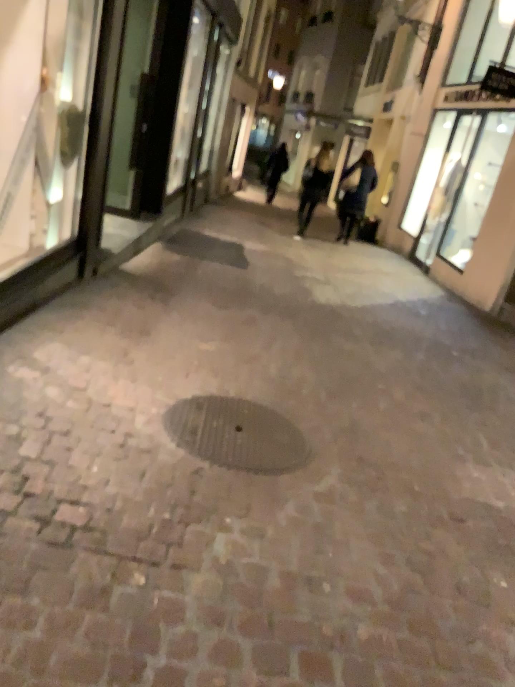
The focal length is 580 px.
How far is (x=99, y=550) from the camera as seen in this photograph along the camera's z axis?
1721mm

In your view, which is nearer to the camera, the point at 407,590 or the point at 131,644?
the point at 131,644

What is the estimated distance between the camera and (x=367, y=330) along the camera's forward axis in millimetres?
4977

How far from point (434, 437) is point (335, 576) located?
4.96 ft

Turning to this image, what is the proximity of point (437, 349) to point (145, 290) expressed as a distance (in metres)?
2.48

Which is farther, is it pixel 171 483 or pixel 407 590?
pixel 171 483

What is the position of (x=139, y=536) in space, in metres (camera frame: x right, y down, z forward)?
(-0.37, 0.63, 1.82)

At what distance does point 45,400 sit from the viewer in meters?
2.53

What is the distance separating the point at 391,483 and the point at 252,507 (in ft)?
2.43

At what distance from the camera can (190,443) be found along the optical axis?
249cm

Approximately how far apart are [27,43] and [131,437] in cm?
301

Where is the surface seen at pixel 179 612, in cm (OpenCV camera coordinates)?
(-21, 75, 156)

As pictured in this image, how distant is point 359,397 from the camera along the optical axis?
3.50m

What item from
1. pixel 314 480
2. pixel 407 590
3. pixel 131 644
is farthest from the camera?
pixel 314 480

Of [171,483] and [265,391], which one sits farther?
[265,391]

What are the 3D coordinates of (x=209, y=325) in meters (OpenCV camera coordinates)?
(-0.34, -0.08, 4.19)

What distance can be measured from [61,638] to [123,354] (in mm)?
1986

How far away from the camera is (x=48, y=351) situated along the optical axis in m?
3.03

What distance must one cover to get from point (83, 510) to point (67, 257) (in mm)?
2616

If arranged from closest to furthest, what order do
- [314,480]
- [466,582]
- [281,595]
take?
[281,595] → [466,582] → [314,480]

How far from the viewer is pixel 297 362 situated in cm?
386

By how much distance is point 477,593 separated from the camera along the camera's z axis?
1.95 meters

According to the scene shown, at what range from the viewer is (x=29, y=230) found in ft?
14.3
